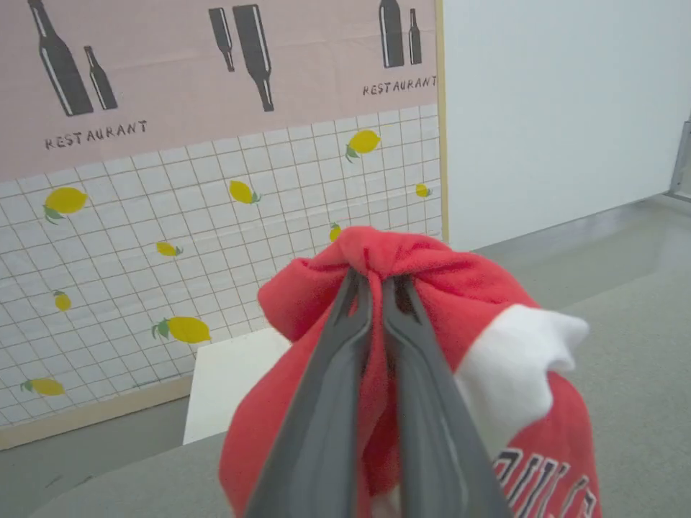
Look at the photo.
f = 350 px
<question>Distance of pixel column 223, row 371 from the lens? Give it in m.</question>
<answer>0.811 meters.</answer>
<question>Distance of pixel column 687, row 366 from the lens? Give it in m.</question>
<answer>0.372 meters.</answer>
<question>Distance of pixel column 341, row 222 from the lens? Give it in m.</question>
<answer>0.814 meters.</answer>
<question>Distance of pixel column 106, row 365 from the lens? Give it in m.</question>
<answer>0.848 meters.</answer>
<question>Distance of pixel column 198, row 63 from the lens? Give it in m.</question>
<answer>0.625 meters.</answer>
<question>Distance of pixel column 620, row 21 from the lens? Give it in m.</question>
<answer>0.975 meters.</answer>
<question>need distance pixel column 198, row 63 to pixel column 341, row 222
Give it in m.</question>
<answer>0.415 meters.</answer>
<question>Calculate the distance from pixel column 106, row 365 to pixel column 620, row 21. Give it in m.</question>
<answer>1.728 meters.</answer>
